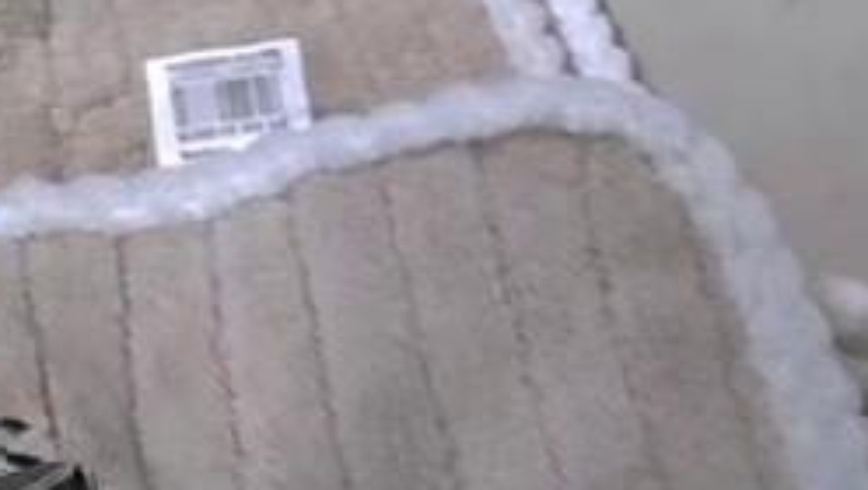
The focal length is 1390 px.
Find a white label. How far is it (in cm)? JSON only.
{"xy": [218, 99], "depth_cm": 21.9}
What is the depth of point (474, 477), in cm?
17.6
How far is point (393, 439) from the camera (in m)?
0.179
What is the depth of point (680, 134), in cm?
20.2
